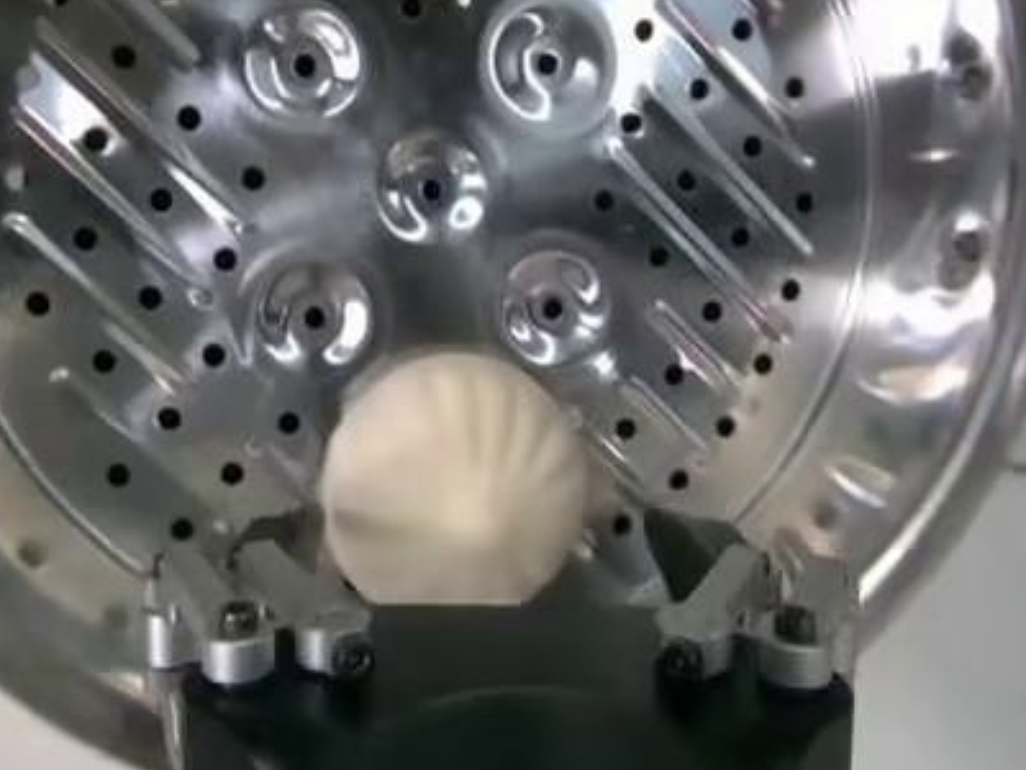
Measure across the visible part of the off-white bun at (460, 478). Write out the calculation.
Actual size ≈ 7.1 cm
Opposite edges: (324, 475), (586, 481)
Apparent size = √((586 - 324)² + (481 - 475)²) = 262 px
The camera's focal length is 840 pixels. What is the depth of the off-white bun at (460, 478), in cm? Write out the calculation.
Distance from the camera = focal length × actual size / apparent size = 840 × 7.1 / 262 = 22.8 cm
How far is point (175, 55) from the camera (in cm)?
23.9
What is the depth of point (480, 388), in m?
0.23
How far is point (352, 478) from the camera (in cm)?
22.2
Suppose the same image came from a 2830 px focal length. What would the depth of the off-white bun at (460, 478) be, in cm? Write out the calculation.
Distance from the camera = focal length × actual size / apparent size = 2830 × 7.1 / 262 = 76.7 cm
